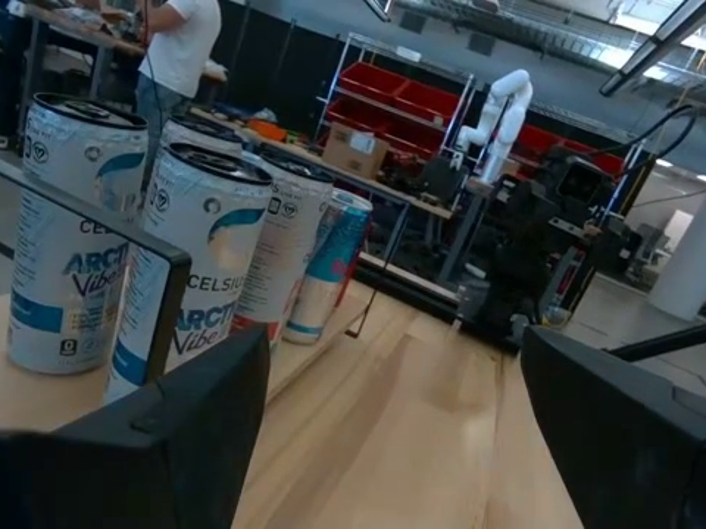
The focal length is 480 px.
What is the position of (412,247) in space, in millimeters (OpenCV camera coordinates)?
(443, -125, 3536)

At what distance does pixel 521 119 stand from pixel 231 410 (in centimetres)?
310.5

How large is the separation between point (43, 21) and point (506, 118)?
338.9 centimetres

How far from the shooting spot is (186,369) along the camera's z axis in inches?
2.96

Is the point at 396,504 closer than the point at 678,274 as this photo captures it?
Yes

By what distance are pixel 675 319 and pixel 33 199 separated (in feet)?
16.972

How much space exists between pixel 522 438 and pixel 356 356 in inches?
7.82

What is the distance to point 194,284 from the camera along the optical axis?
0.235m

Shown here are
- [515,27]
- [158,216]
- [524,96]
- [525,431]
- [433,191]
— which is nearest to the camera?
[158,216]

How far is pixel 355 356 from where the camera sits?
0.541 metres

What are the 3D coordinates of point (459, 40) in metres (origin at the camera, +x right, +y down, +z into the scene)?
(1.064, -2.235, 4.720)

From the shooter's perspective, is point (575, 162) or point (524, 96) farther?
point (524, 96)

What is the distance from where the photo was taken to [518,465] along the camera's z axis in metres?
0.447

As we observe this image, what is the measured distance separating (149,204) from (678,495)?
0.229 metres

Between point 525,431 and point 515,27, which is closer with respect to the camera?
point 525,431

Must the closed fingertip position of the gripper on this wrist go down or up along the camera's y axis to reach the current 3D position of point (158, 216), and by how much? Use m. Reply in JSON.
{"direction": "up", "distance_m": 0.043}

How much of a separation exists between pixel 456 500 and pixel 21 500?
39.2 cm

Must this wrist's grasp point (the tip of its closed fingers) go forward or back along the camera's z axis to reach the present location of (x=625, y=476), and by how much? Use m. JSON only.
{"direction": "back", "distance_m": 0.035}

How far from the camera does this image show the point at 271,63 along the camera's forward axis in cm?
440.2

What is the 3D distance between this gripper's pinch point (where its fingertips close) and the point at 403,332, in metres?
0.550

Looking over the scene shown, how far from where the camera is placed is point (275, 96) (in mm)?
4426

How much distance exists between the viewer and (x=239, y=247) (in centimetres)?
24.3

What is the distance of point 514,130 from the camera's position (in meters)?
2.871

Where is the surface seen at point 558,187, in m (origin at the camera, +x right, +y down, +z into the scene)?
(0.257, -0.097, 0.589)

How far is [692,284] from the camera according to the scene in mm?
4245

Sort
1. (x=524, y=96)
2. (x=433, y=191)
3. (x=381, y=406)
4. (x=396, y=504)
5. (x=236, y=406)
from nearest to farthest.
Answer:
(x=236, y=406) → (x=396, y=504) → (x=381, y=406) → (x=524, y=96) → (x=433, y=191)

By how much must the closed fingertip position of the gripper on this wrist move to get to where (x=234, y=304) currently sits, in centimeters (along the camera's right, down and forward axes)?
(-7.9, 0.2, 15.7)
